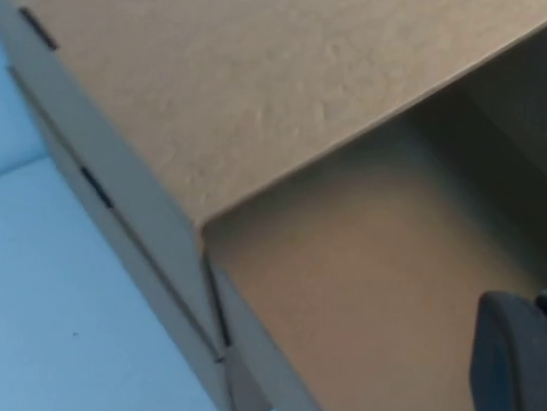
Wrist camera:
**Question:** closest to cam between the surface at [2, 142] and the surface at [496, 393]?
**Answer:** surface at [496, 393]

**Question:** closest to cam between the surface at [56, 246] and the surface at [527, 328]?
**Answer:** surface at [527, 328]

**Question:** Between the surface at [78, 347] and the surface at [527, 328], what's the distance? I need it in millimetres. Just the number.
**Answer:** 518

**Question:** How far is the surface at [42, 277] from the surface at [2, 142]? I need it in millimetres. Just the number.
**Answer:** 140

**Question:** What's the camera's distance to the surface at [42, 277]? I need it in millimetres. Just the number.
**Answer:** 606

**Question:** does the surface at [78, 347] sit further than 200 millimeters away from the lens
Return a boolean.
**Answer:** True

